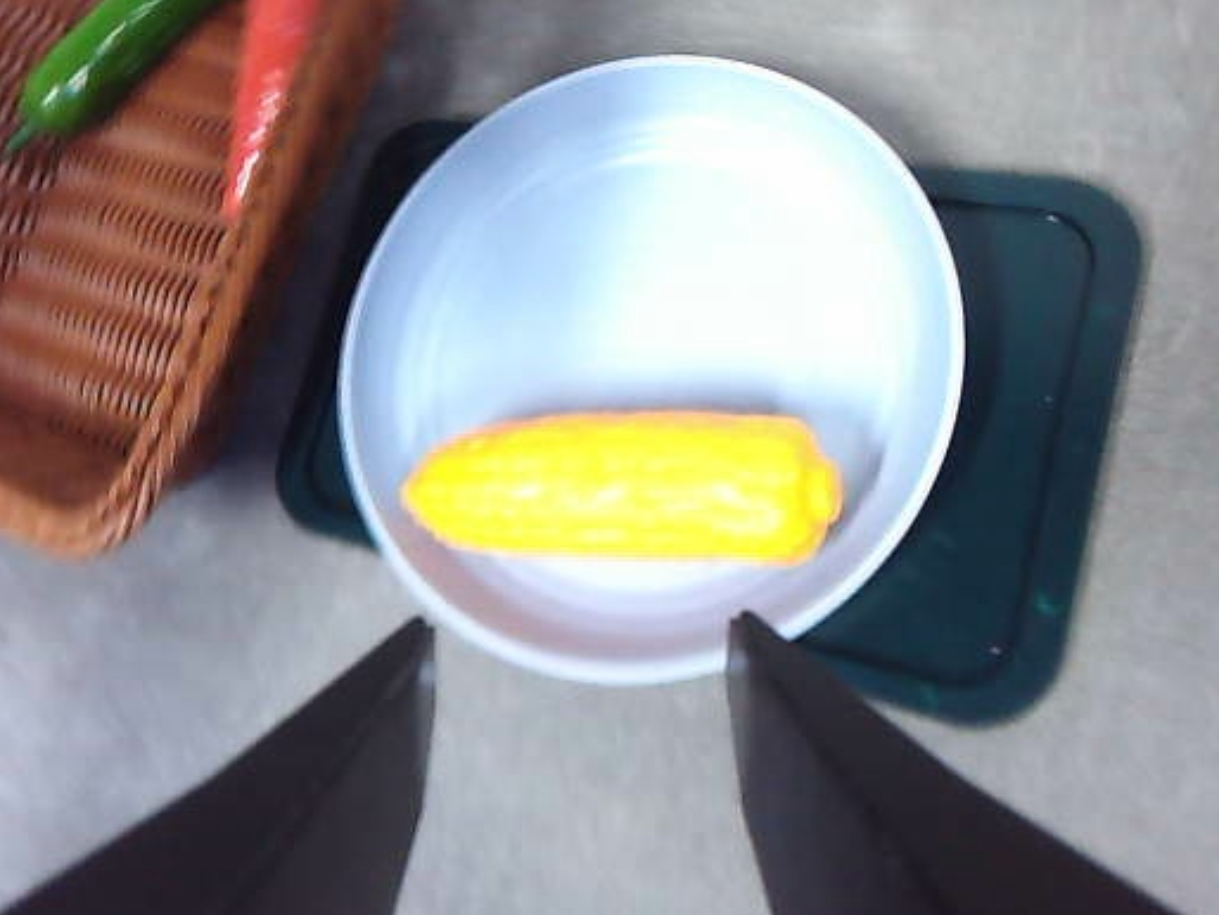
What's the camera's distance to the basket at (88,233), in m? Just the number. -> 0.446
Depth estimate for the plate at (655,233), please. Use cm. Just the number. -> 36.3
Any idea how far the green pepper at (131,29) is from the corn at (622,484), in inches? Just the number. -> 11.1
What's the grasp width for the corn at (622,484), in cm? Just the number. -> 4.3
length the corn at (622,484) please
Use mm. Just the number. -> 133
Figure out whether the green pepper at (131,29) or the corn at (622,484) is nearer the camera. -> corn
